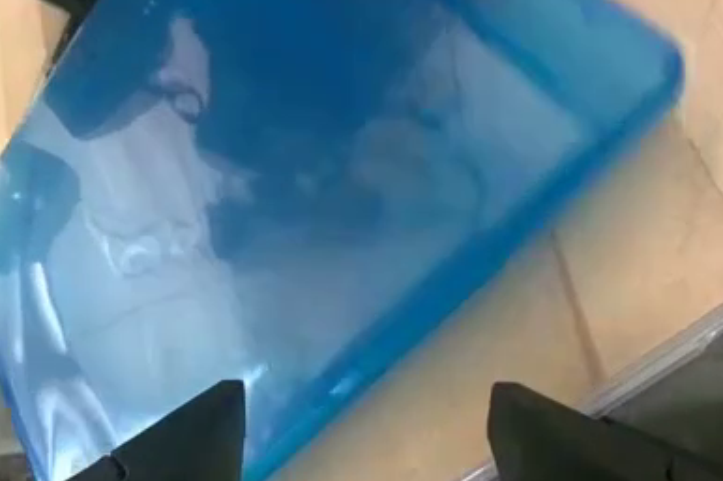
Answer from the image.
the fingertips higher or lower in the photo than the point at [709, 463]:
higher
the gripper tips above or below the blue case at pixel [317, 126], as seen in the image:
below
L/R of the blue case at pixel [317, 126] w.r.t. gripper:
left
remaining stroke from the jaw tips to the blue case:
5 cm
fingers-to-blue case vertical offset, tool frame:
up 4 cm
